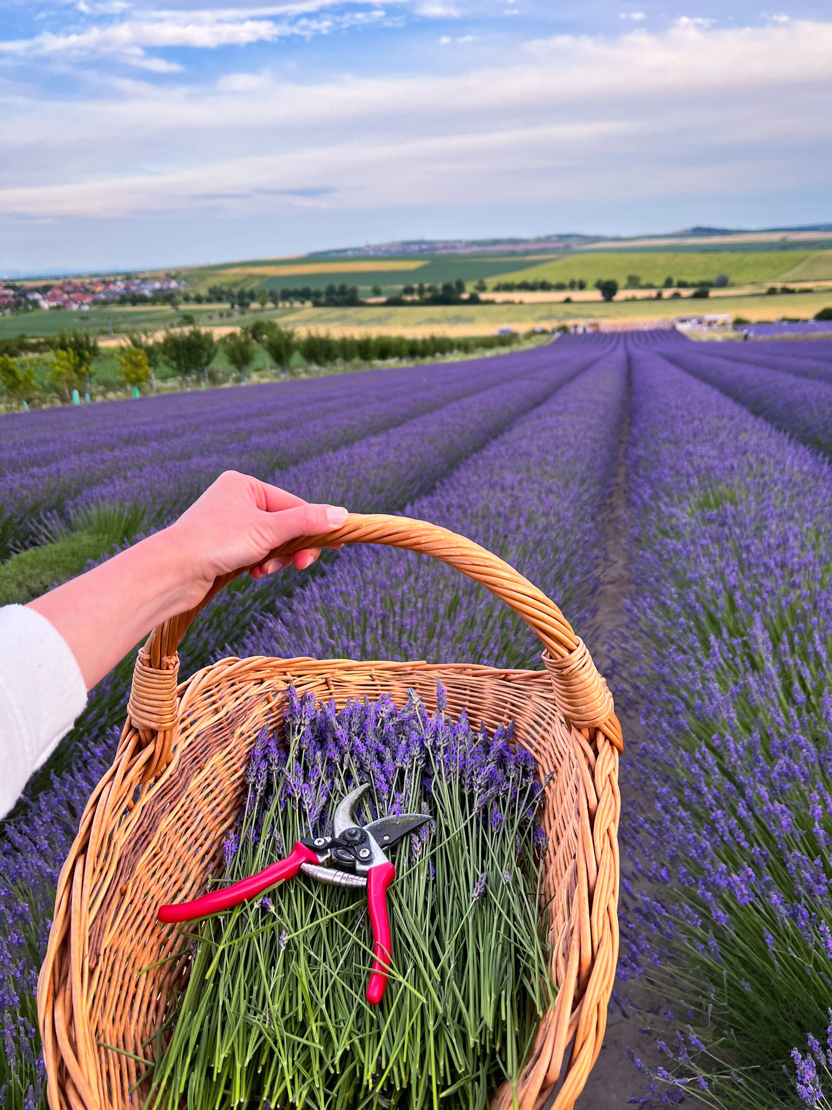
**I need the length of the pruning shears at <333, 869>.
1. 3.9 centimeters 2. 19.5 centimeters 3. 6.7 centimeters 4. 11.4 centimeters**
2

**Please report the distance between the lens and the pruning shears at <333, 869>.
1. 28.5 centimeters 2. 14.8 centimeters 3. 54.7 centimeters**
3

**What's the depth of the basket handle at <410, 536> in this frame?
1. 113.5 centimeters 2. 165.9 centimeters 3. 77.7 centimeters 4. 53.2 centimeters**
4

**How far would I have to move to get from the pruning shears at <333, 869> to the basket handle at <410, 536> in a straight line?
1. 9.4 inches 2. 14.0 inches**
1

